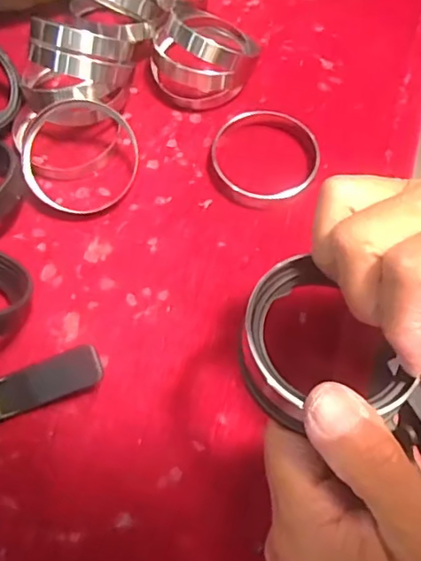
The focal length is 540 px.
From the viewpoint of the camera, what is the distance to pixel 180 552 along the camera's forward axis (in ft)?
0.903

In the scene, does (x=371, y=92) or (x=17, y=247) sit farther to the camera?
(x=371, y=92)

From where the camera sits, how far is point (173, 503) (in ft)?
0.930

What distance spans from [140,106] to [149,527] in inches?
10.84

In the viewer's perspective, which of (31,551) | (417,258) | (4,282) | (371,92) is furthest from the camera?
(371,92)

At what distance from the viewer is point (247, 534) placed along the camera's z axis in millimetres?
279

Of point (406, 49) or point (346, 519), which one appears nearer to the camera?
point (346, 519)

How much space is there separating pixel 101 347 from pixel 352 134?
8.76 inches

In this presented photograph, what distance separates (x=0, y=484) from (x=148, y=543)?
8.3cm

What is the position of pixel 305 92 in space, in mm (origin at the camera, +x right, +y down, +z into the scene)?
(70, -139, 393)

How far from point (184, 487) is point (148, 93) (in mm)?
270

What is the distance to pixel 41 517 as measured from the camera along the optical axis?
11.10 inches

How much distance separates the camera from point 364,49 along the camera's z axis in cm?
41.0

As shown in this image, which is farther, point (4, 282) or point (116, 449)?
point (4, 282)

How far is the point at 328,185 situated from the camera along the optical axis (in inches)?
8.24

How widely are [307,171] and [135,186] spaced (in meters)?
0.115

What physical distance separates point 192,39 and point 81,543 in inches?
11.94

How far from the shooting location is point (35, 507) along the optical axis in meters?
0.284

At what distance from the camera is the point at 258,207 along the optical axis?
35.3 cm

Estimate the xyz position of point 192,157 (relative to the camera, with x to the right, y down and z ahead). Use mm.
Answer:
(-12, -85, 370)

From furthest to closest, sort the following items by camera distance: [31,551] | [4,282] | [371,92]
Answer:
[371,92]
[4,282]
[31,551]

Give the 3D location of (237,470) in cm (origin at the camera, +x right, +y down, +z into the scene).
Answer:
(1.4, 10.0, 29.0)

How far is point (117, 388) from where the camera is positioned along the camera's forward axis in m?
0.307
